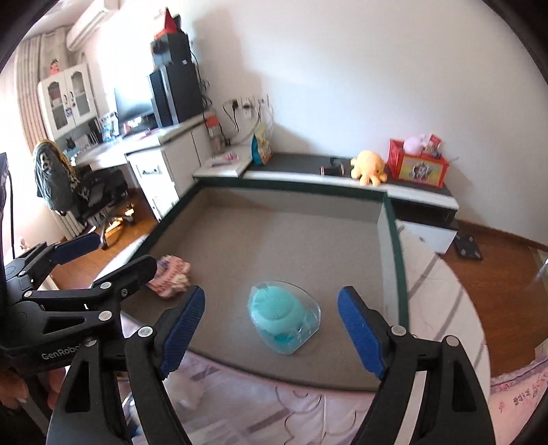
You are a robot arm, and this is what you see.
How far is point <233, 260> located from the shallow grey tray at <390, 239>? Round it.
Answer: about 18 cm
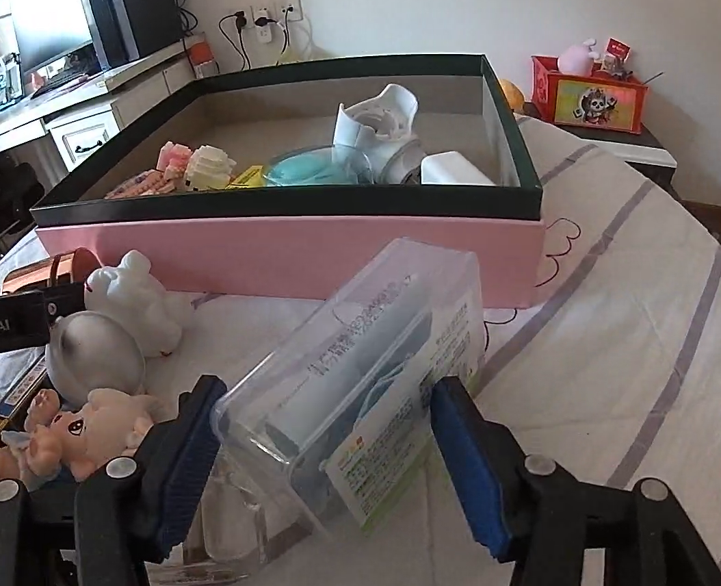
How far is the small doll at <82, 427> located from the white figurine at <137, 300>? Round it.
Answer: about 6 cm
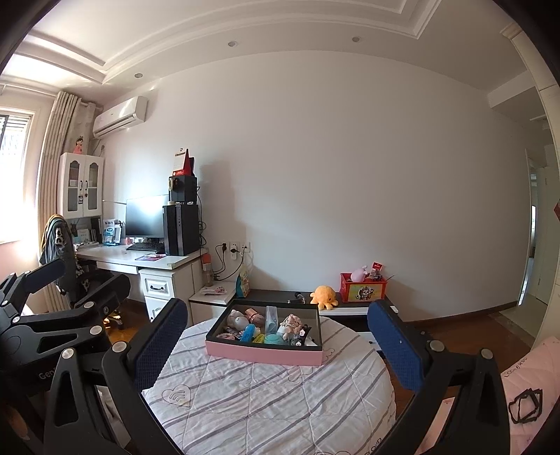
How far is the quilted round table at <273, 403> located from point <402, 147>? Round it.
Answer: about 189 cm
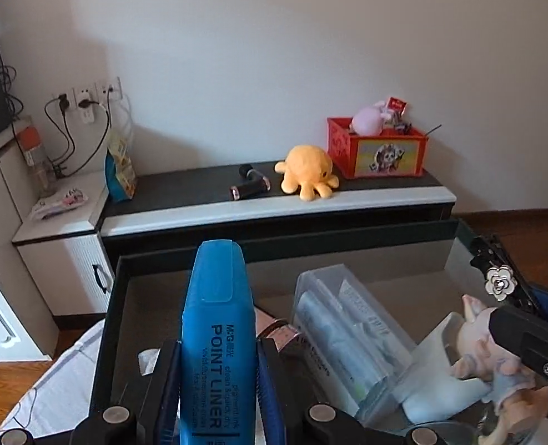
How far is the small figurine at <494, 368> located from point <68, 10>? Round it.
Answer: about 129 cm
